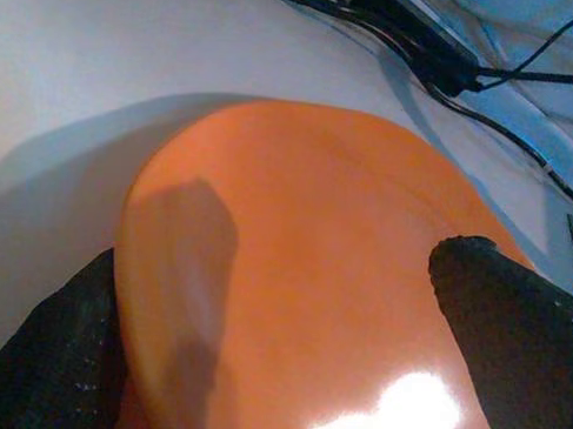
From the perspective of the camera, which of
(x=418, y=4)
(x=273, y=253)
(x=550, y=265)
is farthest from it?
(x=418, y=4)

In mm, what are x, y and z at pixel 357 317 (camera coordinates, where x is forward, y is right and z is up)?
(147, 21, -32)

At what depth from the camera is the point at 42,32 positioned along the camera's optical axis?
166mm

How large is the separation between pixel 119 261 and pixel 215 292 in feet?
0.100

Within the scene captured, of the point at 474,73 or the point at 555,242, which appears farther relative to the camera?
the point at 474,73

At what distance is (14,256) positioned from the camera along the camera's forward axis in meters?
0.106

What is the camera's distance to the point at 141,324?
0.269 ft

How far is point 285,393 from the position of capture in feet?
0.365

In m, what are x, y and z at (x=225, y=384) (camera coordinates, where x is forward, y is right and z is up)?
(0.098, -0.013, -0.036)

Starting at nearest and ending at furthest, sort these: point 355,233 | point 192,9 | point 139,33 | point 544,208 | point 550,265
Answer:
point 355,233 < point 139,33 < point 192,9 < point 550,265 < point 544,208

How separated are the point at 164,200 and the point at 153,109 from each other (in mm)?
78

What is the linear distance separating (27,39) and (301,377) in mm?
143

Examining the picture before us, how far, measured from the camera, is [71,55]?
0.167 metres

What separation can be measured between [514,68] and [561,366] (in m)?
0.450

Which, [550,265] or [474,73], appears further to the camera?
[474,73]

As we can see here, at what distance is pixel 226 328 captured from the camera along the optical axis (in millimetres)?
108

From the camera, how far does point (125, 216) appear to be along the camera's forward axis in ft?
0.314

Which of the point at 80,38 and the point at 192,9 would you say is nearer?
the point at 80,38

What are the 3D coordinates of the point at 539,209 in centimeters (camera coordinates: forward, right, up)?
(39.7, 20.4, 0.3)

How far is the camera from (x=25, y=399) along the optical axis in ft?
0.188

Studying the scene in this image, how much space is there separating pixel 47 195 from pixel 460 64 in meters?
0.400

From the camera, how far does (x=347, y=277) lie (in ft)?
0.507
